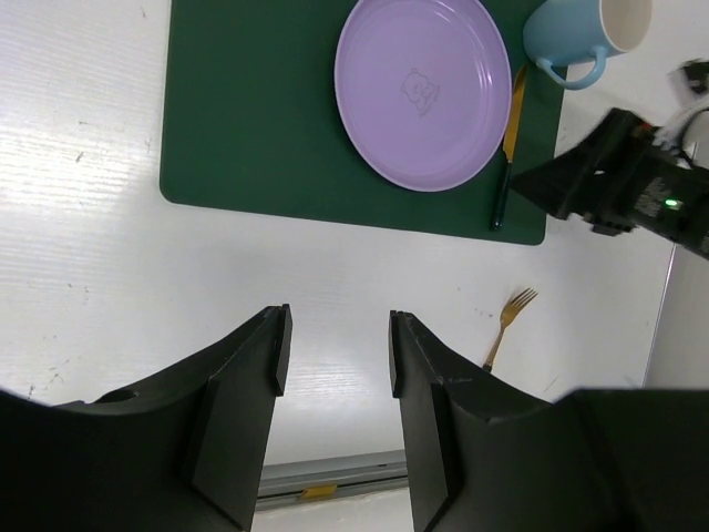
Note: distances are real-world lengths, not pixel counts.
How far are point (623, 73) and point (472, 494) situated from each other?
2.248 feet

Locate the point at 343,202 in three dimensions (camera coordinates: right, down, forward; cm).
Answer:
(-1.0, -6.6, 42.5)

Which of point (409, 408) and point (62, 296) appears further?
point (62, 296)

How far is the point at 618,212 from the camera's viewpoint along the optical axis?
0.39 m

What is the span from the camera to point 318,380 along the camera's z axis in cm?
44.5

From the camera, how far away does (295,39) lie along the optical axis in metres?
0.38

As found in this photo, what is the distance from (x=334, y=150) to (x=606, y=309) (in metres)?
0.48

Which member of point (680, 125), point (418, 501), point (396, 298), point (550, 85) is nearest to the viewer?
point (418, 501)

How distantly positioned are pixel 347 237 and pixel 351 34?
0.615ft

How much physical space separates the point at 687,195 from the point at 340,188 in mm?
288

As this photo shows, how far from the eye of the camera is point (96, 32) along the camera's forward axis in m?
0.32

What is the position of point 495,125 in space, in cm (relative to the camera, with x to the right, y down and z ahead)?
(15.0, -15.4, 46.2)

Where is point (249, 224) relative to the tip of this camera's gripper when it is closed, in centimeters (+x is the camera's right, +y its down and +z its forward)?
(-8.8, -5.8, 24.1)

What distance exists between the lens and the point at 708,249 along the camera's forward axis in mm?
331

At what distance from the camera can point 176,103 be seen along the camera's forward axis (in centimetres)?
34.6

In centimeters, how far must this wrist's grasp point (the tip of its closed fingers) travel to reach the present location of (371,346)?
32.5

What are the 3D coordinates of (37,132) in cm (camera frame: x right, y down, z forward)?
(-23.0, -10.0, 31.2)

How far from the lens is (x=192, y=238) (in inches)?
14.57

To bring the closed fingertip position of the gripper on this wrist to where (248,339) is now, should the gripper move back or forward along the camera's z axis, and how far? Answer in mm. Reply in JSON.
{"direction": "back", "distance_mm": 39}

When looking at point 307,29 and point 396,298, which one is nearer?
point 307,29

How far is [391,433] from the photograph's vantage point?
0.50 meters

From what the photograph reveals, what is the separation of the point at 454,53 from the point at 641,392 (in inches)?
18.87

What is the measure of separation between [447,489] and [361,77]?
40.7 cm

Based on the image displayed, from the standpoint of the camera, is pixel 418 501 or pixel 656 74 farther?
pixel 656 74

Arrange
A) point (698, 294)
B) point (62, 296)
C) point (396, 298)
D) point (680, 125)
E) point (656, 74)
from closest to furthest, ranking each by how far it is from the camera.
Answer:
point (62, 296) → point (680, 125) → point (396, 298) → point (656, 74) → point (698, 294)

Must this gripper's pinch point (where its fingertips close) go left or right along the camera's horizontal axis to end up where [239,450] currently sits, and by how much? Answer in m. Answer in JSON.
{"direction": "left", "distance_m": 0.020}

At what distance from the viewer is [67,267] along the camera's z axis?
1.093 feet
